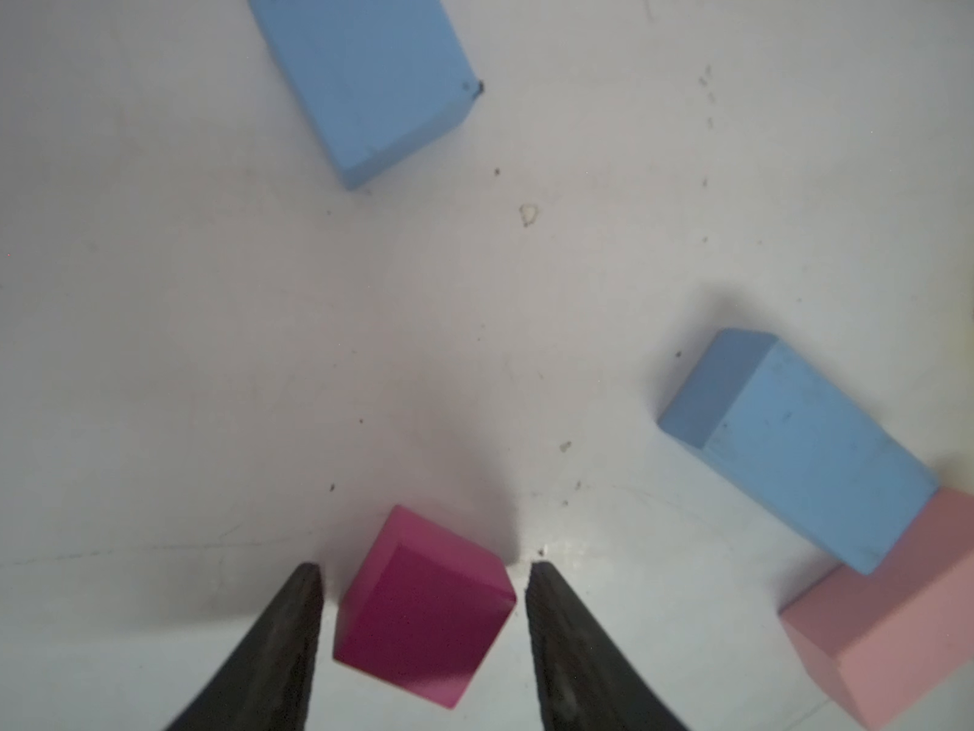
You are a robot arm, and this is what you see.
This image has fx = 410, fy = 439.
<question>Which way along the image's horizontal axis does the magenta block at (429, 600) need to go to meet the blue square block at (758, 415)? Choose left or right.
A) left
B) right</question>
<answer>B</answer>
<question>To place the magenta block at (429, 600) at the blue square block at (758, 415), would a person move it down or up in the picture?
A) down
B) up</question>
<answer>B</answer>
